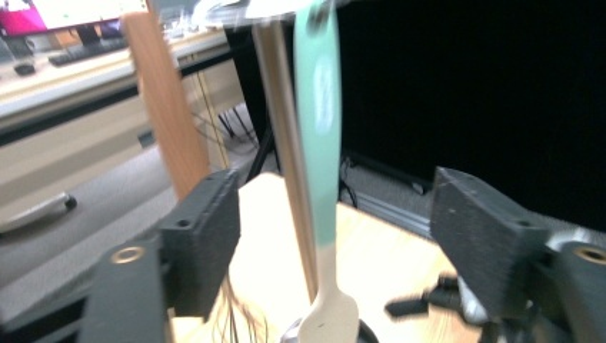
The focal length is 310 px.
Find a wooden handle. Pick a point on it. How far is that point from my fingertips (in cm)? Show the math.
Where the fingertips would meet: pixel (331, 189), depth ≈ 11.2 cm
Wooden handle: pixel (183, 152), depth ≈ 14.1 cm
Ahead = object depth - fingertip depth = 14.1 - 11.2 = 2.9 cm
Right of the fingertips ≈ -6.5 cm
Down from the fingertips ≈ -1.5 cm
Distance = sqrt(ahead^2 + right^2 + down^2) = sqrt(2.9^2 + (-6.5)^2 + (-1.5)^2) = 7.3 cm
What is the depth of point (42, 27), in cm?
128.4
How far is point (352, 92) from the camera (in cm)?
131.7
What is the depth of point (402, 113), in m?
1.230
